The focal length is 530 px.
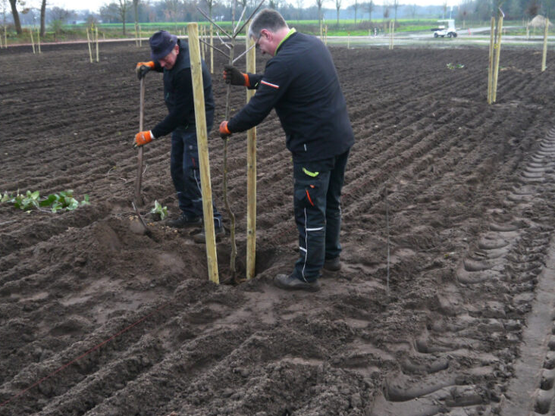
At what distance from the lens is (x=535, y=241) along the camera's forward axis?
5217mm

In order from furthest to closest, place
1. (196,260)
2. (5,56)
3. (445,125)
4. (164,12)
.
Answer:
1. (164,12)
2. (5,56)
3. (445,125)
4. (196,260)

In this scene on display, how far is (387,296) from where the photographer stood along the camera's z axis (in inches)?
165

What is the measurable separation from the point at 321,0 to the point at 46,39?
23.9 m

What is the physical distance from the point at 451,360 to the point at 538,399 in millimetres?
534

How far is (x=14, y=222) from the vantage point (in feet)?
18.2

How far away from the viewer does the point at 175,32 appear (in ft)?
113

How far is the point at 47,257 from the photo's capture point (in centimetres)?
478

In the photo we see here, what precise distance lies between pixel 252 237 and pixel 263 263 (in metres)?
0.50

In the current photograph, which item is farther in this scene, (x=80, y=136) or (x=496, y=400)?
(x=80, y=136)

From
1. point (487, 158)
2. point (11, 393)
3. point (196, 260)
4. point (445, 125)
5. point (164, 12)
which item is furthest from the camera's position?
point (164, 12)

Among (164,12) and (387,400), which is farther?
(164,12)

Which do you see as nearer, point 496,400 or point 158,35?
point 496,400

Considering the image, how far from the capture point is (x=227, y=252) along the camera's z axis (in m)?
4.96

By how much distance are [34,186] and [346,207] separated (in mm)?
3949

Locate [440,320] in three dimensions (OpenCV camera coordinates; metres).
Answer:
(1.18, 0.82, 3.90)

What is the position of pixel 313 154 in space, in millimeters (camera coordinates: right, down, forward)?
(273, -411, 4029)

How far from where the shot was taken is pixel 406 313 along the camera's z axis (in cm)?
393

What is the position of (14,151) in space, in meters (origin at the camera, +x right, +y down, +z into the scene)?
(-4.25, -0.91, 8.39)

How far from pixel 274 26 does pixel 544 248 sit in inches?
128

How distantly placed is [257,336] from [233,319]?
357 millimetres

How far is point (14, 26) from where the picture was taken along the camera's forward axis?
45723 millimetres

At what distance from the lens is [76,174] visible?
7.20m
